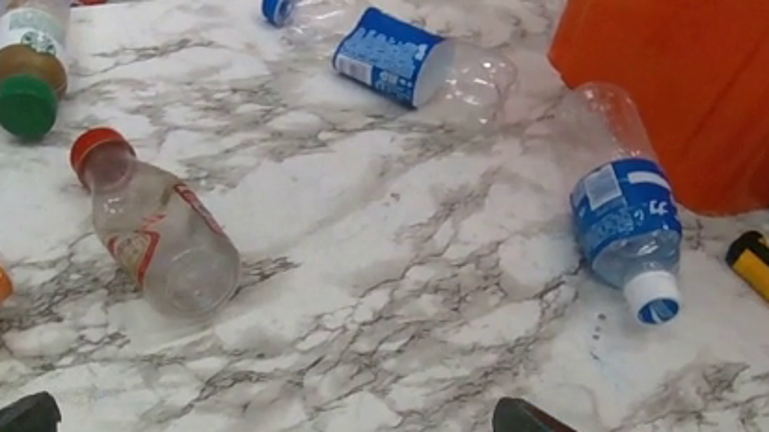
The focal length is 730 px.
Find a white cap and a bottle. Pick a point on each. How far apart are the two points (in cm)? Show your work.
White cap: at (650, 293), depth ≈ 45.4 cm
Bottle: at (155, 224), depth ≈ 39.9 cm
Difference across the image ≈ 30.0 cm
Depth difference = 45.4 - 39.9 = 5.5 cm
Total distance = √(difference across the image² + depth difference²) = √(30.0² + 5.5²) = 30.5 cm
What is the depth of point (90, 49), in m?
0.589
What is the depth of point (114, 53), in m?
0.590
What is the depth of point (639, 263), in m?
0.471
